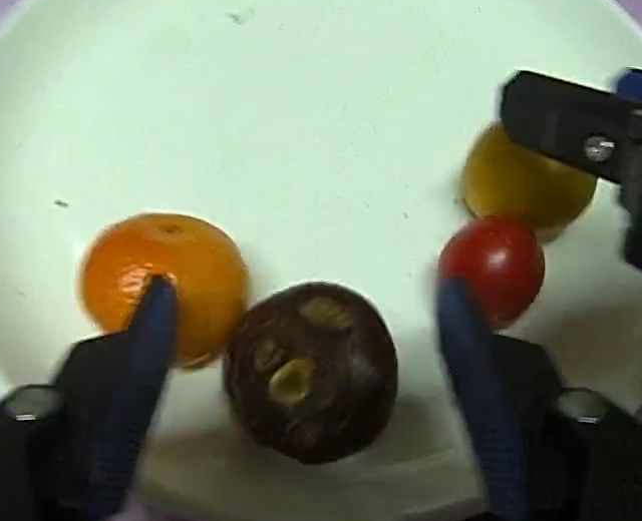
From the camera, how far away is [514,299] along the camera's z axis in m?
0.156

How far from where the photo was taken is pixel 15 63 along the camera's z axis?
0.200 meters

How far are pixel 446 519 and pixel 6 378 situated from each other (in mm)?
105

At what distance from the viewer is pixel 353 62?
23.3 cm

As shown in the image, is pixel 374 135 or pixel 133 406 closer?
pixel 133 406

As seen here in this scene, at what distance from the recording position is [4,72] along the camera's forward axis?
196 millimetres

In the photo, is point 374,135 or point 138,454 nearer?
point 138,454

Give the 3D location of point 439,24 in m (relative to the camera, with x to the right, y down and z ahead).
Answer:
(0.051, -0.097, 0.241)

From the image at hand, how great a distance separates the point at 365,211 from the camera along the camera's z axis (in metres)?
0.199

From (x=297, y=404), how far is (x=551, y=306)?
8.8 centimetres

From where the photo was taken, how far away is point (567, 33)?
224 millimetres

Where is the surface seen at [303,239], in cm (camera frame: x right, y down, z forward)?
(-0.5, -0.6, 19.3)

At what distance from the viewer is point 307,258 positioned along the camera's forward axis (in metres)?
0.190

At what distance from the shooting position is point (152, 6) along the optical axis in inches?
9.25

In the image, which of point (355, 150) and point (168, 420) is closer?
point (168, 420)

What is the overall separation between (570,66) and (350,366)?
0.162m

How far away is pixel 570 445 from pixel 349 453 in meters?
0.070

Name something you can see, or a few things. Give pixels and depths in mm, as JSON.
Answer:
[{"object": "red cherry tomato", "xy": [494, 271], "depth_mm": 155}, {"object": "orange mandarin", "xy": [190, 258], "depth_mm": 147}, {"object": "yellow-green citrus", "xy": [517, 185], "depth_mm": 166}, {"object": "dark purple mangosteen", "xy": [311, 373], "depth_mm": 133}, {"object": "white plate", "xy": [286, 55], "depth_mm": 235}]
